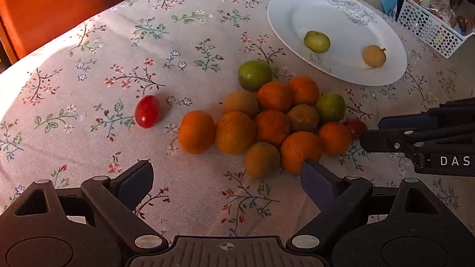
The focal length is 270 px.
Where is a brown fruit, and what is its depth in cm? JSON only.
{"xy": [374, 56], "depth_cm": 28.1}
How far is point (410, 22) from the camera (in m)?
1.055
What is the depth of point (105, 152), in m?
0.194
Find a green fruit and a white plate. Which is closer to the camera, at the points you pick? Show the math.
Green fruit: pixel (317, 42), depth ≈ 28.6 cm
White plate: pixel (353, 19), depth ≈ 35.9 cm
Comparison: 28.6 < 35.9
Answer: green fruit
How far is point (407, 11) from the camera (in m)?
1.027
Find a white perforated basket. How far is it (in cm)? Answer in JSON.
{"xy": [428, 26], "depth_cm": 98.0}
